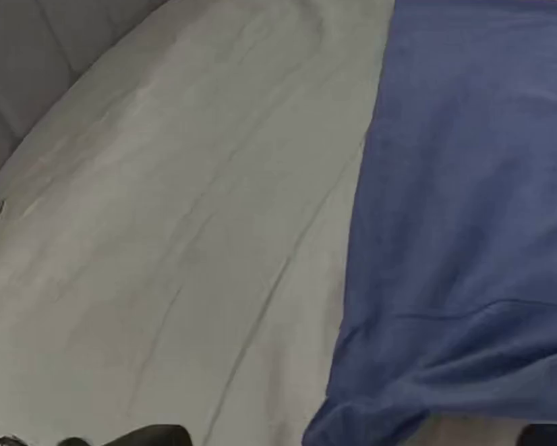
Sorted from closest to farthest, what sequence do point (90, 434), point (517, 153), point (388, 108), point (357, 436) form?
point (357, 436) < point (90, 434) < point (517, 153) < point (388, 108)

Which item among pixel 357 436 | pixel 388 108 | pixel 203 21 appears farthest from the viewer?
pixel 203 21

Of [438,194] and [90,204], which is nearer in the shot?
[438,194]

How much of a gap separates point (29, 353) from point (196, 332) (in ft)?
0.454

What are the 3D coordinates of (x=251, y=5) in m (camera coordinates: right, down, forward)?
(-0.055, -0.346, 0.557)

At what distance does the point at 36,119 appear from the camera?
1.698 feet

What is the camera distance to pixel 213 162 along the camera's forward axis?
292 mm

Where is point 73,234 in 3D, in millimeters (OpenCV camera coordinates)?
(-168, 6, 290)

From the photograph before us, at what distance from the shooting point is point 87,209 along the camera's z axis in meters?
0.306

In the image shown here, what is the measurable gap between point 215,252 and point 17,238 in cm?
23.0

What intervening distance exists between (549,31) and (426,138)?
0.831 feet

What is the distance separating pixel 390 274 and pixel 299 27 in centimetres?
36.5

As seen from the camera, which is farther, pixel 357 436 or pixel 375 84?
pixel 375 84

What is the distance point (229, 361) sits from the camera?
183mm

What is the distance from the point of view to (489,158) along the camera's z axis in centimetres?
21.8

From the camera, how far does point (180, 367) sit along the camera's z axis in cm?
18.9

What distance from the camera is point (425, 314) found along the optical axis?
0.548ft

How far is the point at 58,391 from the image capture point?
201mm

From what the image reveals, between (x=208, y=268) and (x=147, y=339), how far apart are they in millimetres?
54

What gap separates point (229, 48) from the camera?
1.457ft

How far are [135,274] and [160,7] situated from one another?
2.525 feet

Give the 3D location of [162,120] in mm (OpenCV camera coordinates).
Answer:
(-116, -101, 364)

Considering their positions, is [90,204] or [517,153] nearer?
[517,153]
